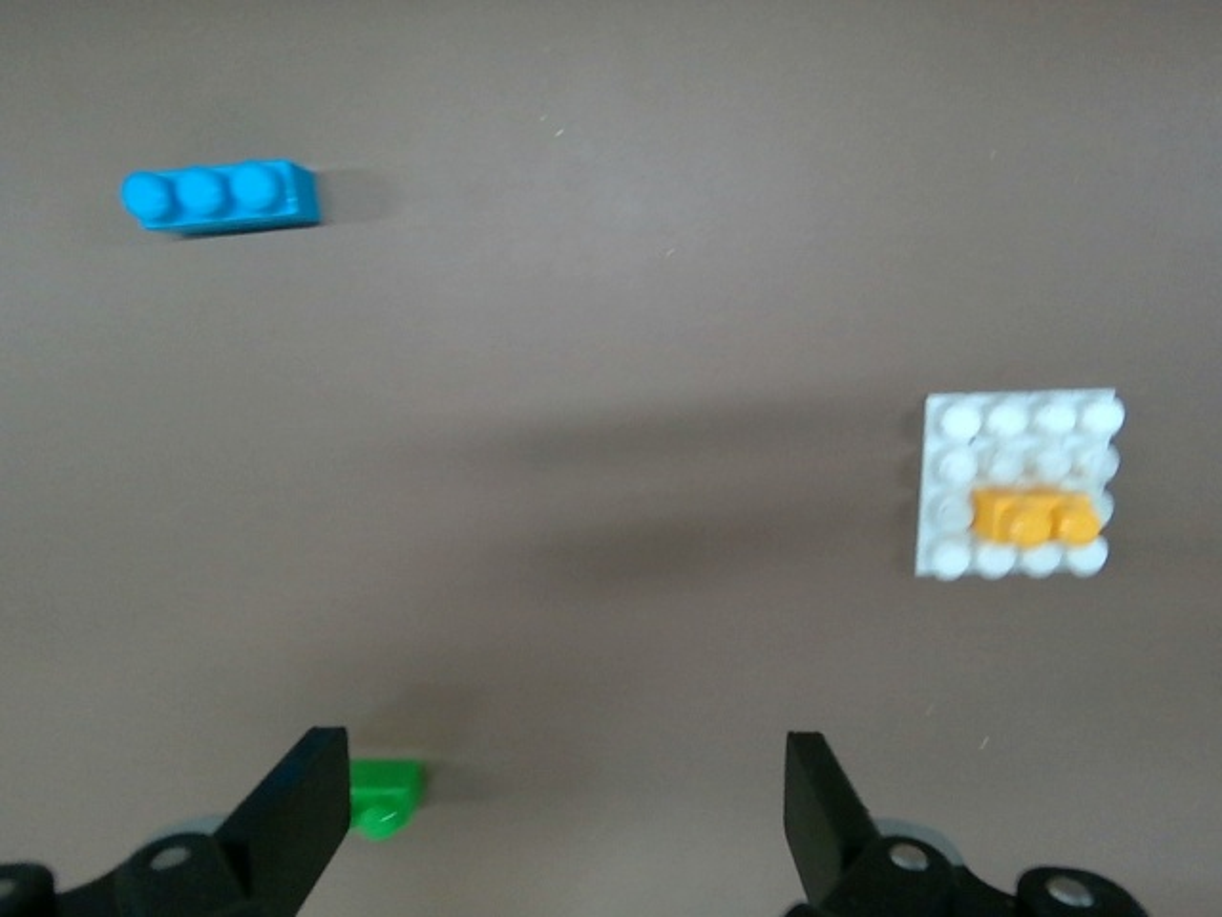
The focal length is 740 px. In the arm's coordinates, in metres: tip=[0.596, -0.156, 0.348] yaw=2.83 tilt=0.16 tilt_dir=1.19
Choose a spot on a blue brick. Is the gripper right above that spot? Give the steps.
Blue brick: at (260, 191)
Spot straight below the gripper: (607, 428)
Error right in the picture ≈ -0.195 m
Error up in the picture ≈ 0.153 m
Picture right, in the arm's axes = (cos(yaw), sin(yaw)) = (cos(2.83), sin(2.83)) = (-0.952, 0.307)
Picture up, in the arm's axes = (-sin(yaw), cos(yaw)) = (-0.307, -0.952)
Move = error right · picture right + error up · picture up = -0.195 · (-0.952, 0.307) + 0.153 · (-0.307, -0.952) = (0.139, -0.206) m
Target = tip + move = (0.596, -0.156) + (0.139, -0.206) = (0.735, -0.362) m
Length of the move = √(0.139² + (-0.206)²) = 0.249 m
Lined up (within 0.02 m)? 0.249 ≥ 0.02, so no
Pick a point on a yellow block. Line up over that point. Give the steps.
Yellow block: at (1012, 516)
Spot straight below the gripper: (607, 428)
Error right in the picture ≈ 0.261 m
Error up in the picture ≈ -0.051 m
Picture right, in the arm's axes = (cos(yaw), sin(yaw)) = (cos(2.83), sin(2.83)) = (-0.952, 0.307)
Picture up, in the arm's axes = (-sin(yaw), cos(yaw)) = (-0.307, -0.952)
Move = error right · picture right + error up · picture up = 0.261 · (-0.952, 0.307) + (-0.051) · (-0.307, -0.952) = (-0.233, 0.129) m
Target = tip + move = (0.596, -0.156) + (-0.233, 0.129) = (0.363, -0.027) m
Length of the move = √((-0.233)² + 0.129²) = 0.266 m
Lined up before the move (within 0.02 m)? 0.266 ≥ 0.02, so no
